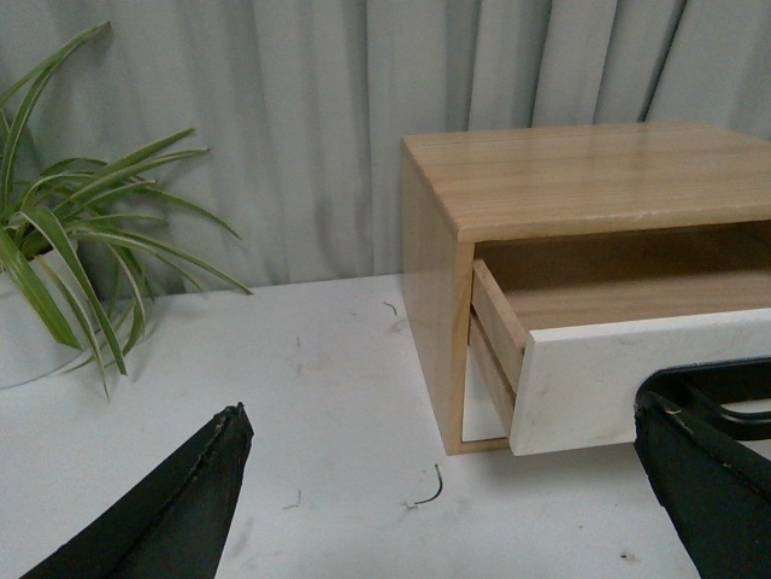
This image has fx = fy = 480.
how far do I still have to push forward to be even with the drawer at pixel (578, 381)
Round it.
About 4 inches
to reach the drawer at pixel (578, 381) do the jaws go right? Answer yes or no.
Yes
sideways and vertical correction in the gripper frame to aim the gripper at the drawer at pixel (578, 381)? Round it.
Right: 3 inches; down: 3 inches
